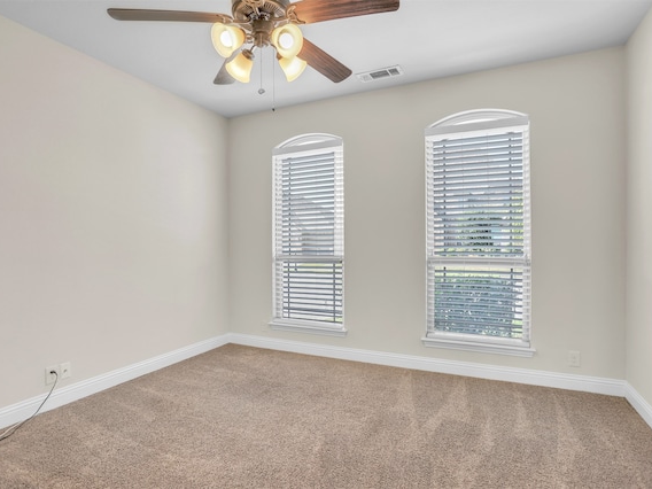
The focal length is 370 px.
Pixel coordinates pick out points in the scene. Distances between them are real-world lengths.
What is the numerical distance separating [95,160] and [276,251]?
1947 millimetres

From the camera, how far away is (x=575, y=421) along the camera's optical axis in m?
2.44

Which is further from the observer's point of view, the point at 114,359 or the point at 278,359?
the point at 278,359

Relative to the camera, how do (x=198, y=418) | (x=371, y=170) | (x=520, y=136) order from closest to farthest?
(x=198, y=418) → (x=520, y=136) → (x=371, y=170)

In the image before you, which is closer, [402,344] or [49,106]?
[49,106]

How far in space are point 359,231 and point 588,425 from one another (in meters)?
2.35

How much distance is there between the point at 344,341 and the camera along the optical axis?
3.85 metres

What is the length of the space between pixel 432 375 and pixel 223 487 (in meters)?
2.08

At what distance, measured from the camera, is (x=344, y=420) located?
2.53 m

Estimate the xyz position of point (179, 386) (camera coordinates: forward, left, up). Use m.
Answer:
(3.18, 1.25, -1.21)

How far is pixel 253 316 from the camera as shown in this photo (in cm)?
437

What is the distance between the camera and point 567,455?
6.81 feet

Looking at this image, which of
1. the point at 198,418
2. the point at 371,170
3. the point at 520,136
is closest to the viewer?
the point at 198,418

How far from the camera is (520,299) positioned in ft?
10.3

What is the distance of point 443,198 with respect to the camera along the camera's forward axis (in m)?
3.41

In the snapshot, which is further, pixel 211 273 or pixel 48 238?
pixel 211 273

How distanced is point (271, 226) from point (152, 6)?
2.34 metres

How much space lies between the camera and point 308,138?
4.08 meters

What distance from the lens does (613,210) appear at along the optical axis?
282 cm

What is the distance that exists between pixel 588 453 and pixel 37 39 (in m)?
4.50

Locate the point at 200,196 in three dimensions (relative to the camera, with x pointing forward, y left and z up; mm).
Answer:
(4145, 1398, 531)

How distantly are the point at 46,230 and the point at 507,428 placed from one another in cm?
349

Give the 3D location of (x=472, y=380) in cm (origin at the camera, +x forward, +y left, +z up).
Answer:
(320, -128, -119)
